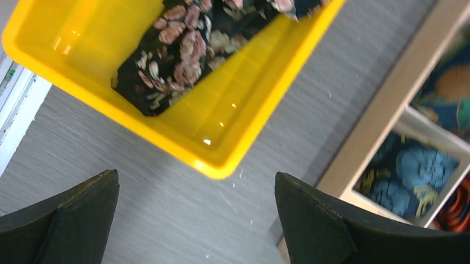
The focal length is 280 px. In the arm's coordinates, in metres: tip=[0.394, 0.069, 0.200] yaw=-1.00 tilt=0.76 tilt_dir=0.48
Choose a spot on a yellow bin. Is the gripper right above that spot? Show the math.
Yellow bin: at (74, 31)
Spot straight below the gripper: (186, 146)
Gap right in the picture ≈ -0.120 m
Gap up in the picture ≈ 0.124 m
Picture right, in the arm's axes = (cos(yaw), sin(yaw)) = (cos(-1.00), sin(-1.00)) = (0.540, -0.841)
Picture up, in the arm's axes = (-sin(yaw), cos(yaw)) = (0.841, 0.540)
Move = gap right · picture right + gap up · picture up = -0.120 · (0.540, -0.841) + 0.124 · (0.841, 0.540) = (0.039, 0.168) m
Goal = tip + move = (0.394, 0.069) + (0.039, 0.168) = (0.433, 0.237) m
Distance to move = √(0.039² + 0.168²) = 0.172 m
Lined up (within 0.02 m)? 0.172 ≥ 0.02, so no
